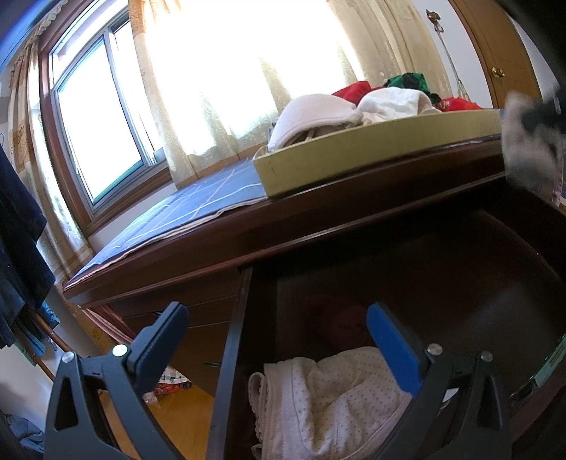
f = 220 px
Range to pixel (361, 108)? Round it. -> 20 centimetres.
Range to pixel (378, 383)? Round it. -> 12 centimetres.
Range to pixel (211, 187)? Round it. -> 38 centimetres.
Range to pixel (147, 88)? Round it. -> 52 centimetres.
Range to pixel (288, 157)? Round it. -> 15 centimetres.
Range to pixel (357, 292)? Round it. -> 25 centimetres.
